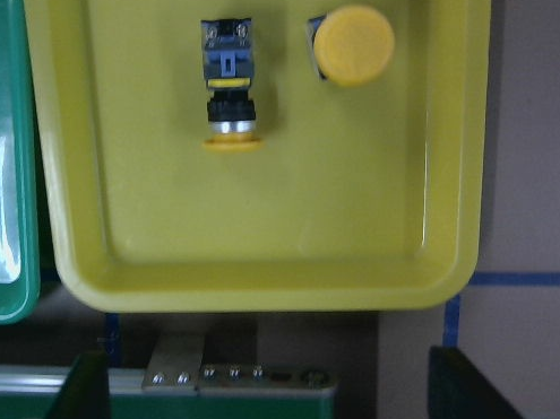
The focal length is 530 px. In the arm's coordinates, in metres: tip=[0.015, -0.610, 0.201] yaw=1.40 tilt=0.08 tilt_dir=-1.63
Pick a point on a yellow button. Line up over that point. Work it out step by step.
Yellow button: pixel (353, 37)
Going straight down, the gripper lands at: (267, 224)
Gap right in the image: about 0.044 m
Gap up in the image: about 0.109 m
Image right, in the arm's axes = (cos(yaw), sin(yaw)) = (cos(1.40), sin(1.40)) = (0.170, 0.985)
Image up, in the arm's axes = (-sin(yaw), cos(yaw)) = (-0.985, 0.170)
Move = gap right * image right + gap up * image up = 0.044 * (0.170, 0.985) + 0.109 * (-0.985, 0.170) = (-0.100, 0.062) m
Target = tip + move = (0.015, -0.610) + (-0.100, 0.062) = (-0.085, -0.548) m
Distance to move = sqrt((-0.100)^2 + 0.062^2) = 0.118 m
Lined up to begin with (within 0.02 m)? 0.118 >= 0.02, so no
